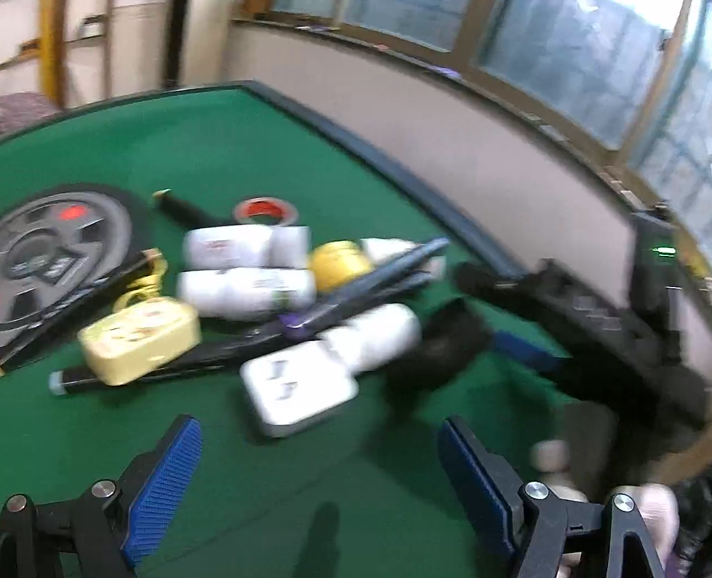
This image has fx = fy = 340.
quick check: the point at column 88, row 315 or the point at column 510, row 102 closer to cam?
the point at column 88, row 315
What's the distance to the point at column 77, row 422 from the camera position? I need it in centimeters.
14.5 centimetres
Tell me which of the point at column 325, row 80 and the point at column 99, row 561 is more distant from the lens.
the point at column 325, row 80
Along the viewing direction, how far away is the point at column 212, row 94? I need it in centimeters.
60.5 centimetres
What is the depth value of the point at column 142, row 143? I need it in centimeters.
39.0 centimetres
